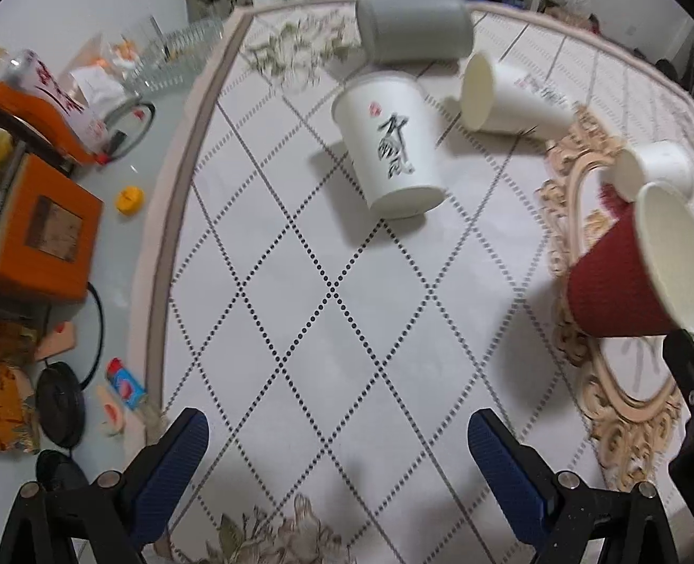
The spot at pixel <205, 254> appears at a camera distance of 25.1 centimetres.
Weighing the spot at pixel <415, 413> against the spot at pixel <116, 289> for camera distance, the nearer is the spot at pixel <415, 413>.
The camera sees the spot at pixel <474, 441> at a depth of 10.3 centimetres.
